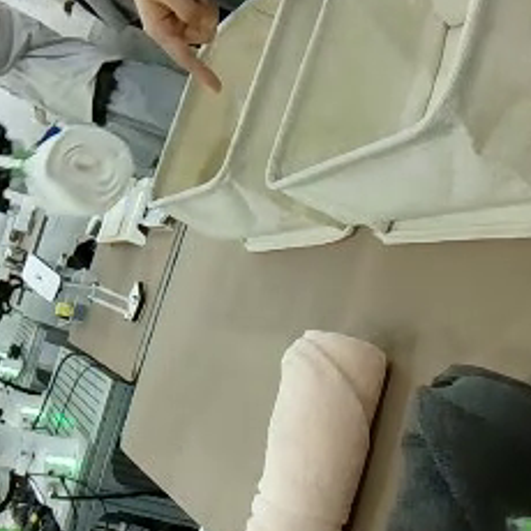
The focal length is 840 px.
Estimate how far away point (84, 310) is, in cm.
293.7
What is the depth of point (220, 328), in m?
1.02
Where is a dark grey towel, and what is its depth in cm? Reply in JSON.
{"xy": [483, 432], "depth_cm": 41.9}
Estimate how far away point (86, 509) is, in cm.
214.7
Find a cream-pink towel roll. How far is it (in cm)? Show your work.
Position in the image: (328, 389)
Edge pixels: (263, 464), (357, 488)
Size in the image = √((357 - 263)² + (488 - 464)²) = 97 px
Real size ≈ 7.1 cm
Depth = focal length · real size / size in the image = 840 · 7.1 / 97 = 61.5 cm
